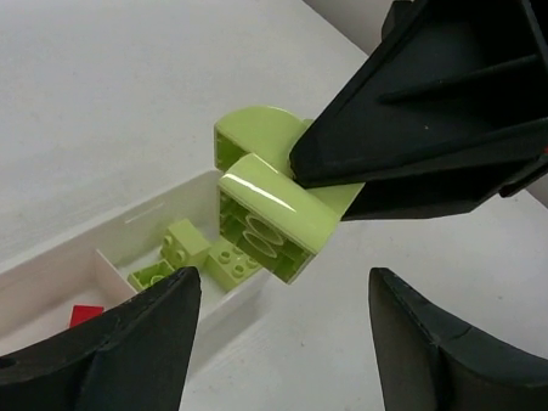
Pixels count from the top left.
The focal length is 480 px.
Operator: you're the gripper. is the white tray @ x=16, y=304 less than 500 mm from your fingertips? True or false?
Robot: true
